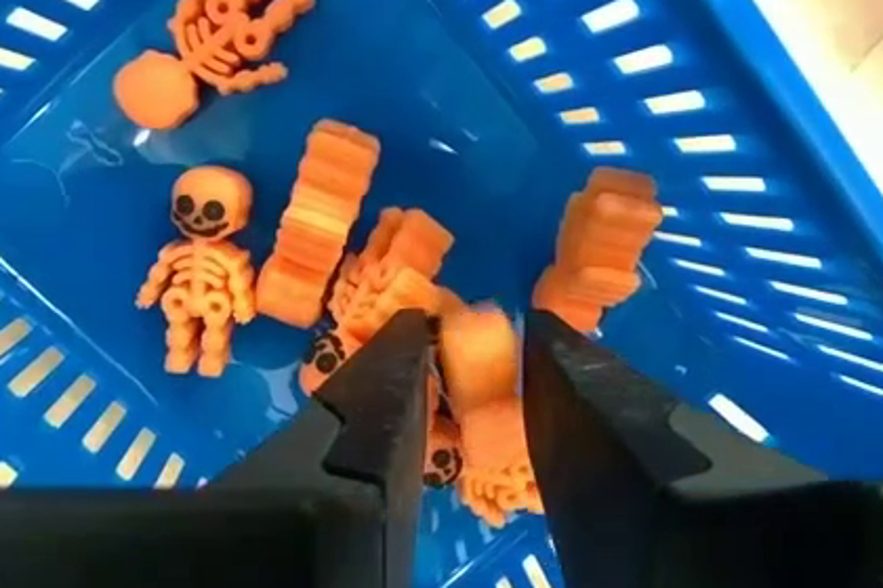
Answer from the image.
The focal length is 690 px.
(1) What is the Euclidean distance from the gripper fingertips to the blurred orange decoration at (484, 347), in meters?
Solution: 0.003 m
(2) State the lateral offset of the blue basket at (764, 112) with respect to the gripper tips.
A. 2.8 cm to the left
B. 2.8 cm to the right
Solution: B.
